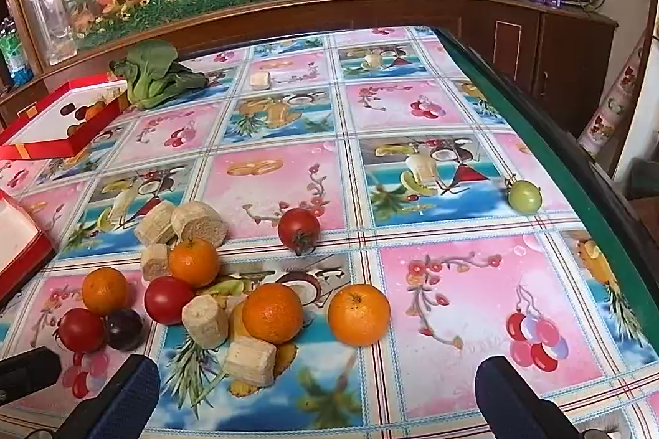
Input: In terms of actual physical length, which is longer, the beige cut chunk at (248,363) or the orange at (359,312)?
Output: the orange
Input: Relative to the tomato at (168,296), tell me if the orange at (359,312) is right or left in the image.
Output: right
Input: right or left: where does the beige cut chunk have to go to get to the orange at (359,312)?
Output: right
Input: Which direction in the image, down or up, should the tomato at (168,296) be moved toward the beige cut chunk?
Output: down
